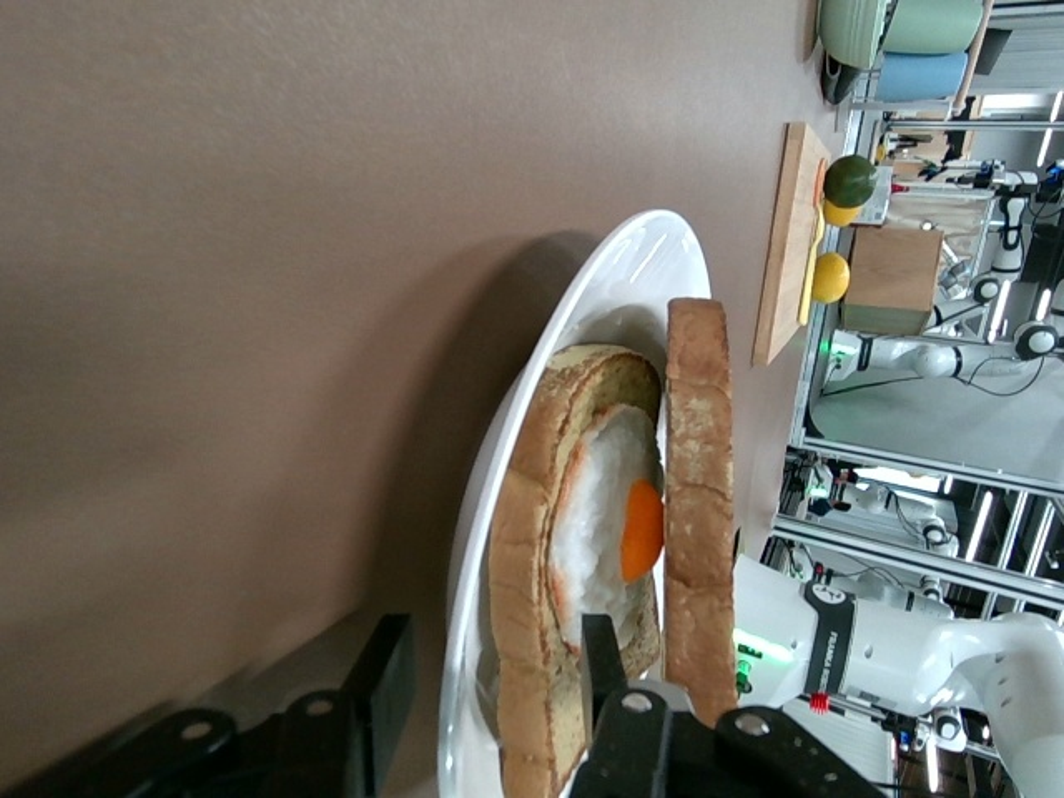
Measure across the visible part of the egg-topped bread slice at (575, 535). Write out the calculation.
Real size ≈ 13.4 cm
Endpoints: (575, 346), (575, 762)
Size in the image = 762 - 346 = 416 px
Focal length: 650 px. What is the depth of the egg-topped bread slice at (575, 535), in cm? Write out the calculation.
Distance from the camera = focal length · real size / size in the image = 650 · 13.4 / 416 = 20.9 cm
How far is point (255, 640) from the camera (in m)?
0.125
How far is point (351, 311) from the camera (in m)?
0.132
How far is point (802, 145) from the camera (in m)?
0.618
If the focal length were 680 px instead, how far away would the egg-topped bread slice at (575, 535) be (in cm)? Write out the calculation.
Distance from the camera = focal length · real size / size in the image = 680 · 13.4 / 416 = 21.9 cm
